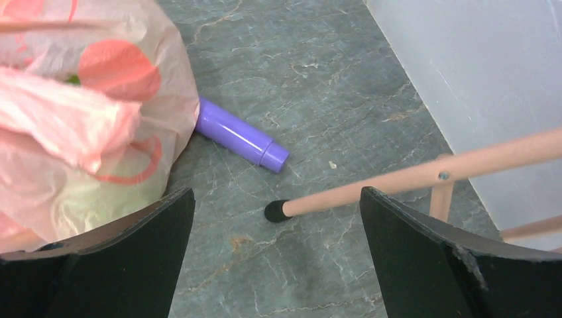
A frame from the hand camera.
Operator: Should a planner that only sees the left half of the picture be able to grasp the plastic bag @ [90, 149]?
Robot: Yes.
Operator: Where should a highlight box go to cover the plastic bag @ [90, 149], left or right?
Robot: Left.
